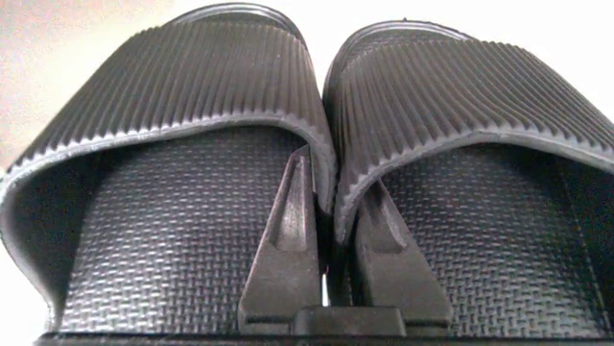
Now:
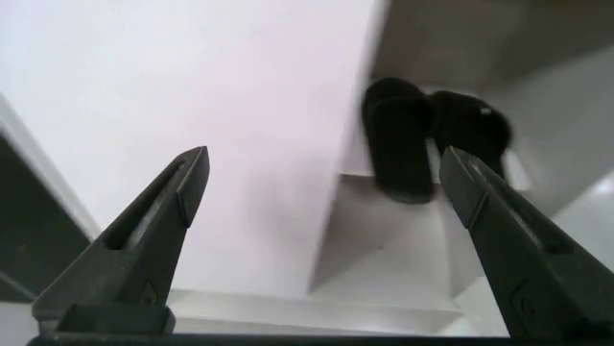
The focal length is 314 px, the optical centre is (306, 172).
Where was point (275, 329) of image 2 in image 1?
out of view
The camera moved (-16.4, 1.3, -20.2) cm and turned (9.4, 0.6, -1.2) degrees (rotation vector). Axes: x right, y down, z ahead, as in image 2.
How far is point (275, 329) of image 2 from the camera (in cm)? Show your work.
Same point in image 1: out of view, so can't triangulate
Depth by eye ≈ 50.4 cm
